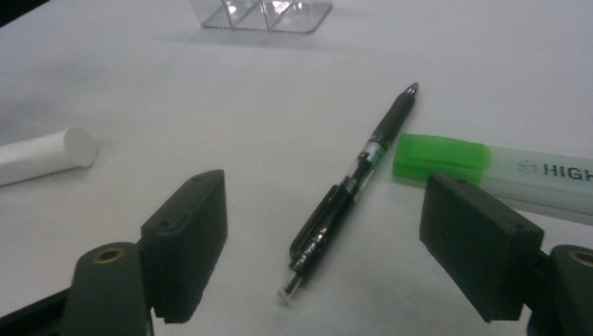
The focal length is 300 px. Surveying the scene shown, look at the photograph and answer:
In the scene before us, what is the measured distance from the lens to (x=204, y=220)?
3.18 inches

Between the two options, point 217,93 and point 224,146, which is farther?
point 217,93

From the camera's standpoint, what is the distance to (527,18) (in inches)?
8.92

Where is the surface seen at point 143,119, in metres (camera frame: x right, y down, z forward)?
(-0.115, -0.037, 0.228)

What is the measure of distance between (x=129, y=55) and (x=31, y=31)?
7.79 inches

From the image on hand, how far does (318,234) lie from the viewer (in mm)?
139

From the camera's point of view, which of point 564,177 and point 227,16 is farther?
point 227,16

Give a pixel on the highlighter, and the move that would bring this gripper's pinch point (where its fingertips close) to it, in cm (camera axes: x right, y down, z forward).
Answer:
(490,168), offset (7.9, -0.8, 2.4)

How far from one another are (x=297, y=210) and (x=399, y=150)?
0.061 m

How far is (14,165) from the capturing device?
7.58 inches

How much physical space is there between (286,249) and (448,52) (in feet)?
0.602

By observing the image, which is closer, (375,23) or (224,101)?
(224,101)

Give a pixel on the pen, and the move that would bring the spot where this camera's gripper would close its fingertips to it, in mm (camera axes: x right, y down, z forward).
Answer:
(357, 182), offset (22, -1, 42)

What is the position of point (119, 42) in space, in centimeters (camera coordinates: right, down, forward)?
(-18.8, -13.5, 32.1)

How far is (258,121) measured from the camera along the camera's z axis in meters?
0.205

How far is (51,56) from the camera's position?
327mm

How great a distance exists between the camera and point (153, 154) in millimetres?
202

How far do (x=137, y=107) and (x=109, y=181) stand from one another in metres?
0.074

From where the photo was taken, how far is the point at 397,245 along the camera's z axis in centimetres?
13.7
